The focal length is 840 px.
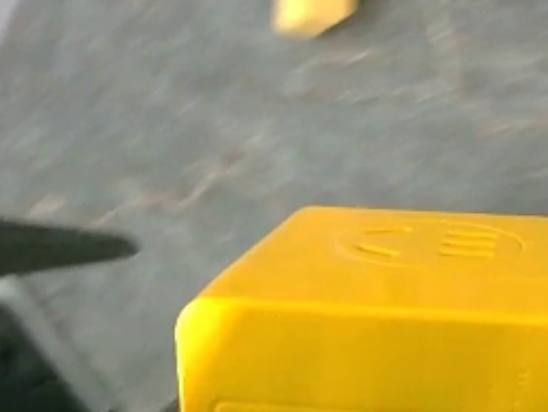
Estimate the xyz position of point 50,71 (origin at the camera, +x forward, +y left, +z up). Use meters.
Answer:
(0.669, 0.163, 0.098)

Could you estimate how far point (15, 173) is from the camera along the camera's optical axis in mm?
684

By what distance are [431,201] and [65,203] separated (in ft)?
1.02

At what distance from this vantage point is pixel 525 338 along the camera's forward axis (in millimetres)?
97

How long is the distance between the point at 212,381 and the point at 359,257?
3.0cm

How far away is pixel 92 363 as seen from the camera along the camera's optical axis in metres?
0.59

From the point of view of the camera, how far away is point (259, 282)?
113 millimetres

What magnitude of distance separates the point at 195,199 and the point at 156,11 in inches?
5.40

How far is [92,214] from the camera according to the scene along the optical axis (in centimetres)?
61.2

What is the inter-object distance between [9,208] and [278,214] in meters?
0.28

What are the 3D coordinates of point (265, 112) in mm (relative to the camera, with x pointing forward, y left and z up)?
(511, 3, 55)

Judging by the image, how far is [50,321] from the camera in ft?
2.05

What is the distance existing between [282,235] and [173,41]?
0.46 metres

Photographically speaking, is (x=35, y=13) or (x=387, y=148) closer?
(x=387, y=148)

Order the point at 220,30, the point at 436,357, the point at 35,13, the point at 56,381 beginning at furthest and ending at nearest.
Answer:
the point at 35,13, the point at 56,381, the point at 220,30, the point at 436,357

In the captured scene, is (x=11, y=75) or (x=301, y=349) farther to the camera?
(x=11, y=75)

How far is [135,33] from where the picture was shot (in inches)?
23.81

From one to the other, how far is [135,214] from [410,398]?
0.49 metres

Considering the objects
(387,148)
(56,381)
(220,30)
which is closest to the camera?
(387,148)

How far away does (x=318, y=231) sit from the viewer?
140 mm

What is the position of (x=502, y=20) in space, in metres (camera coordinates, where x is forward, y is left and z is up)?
(0.408, -0.113, 0.092)

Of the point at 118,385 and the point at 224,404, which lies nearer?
the point at 224,404

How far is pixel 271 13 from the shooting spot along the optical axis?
1.702 ft
